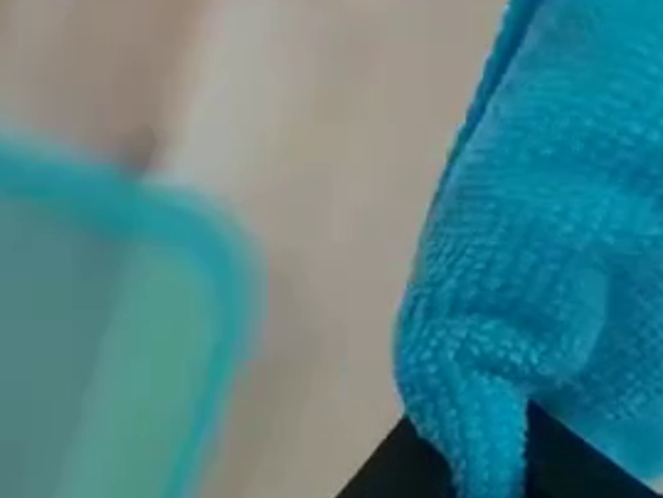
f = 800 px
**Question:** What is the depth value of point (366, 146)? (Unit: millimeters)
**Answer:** 221 millimeters

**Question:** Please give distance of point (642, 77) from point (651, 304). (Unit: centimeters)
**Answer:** 3.1 centimeters

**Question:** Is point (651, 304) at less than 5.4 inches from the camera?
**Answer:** yes

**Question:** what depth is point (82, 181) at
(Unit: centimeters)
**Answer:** 20.9 centimeters

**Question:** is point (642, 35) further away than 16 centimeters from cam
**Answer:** no

